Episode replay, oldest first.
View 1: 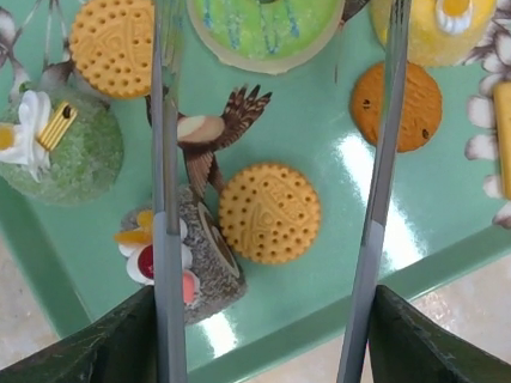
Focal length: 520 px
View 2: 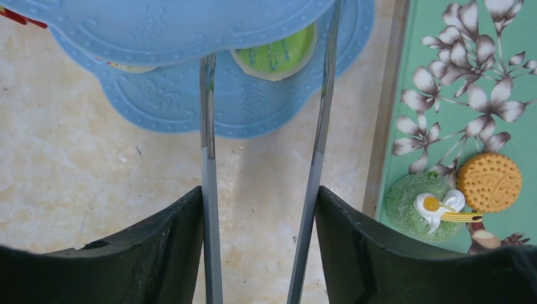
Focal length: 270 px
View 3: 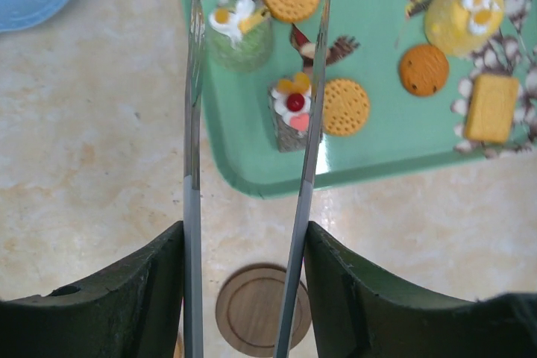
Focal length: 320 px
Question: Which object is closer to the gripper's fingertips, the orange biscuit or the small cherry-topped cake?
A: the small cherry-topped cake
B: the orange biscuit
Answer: A

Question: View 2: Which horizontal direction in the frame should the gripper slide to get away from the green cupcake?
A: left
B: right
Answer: A

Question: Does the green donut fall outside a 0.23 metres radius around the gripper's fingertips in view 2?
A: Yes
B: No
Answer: B

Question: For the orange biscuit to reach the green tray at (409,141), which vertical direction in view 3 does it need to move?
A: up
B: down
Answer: B

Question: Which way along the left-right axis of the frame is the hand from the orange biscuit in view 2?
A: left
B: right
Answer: A

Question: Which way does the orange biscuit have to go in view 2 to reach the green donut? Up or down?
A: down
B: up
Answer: B

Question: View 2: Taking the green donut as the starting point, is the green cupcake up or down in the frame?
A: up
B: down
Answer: B

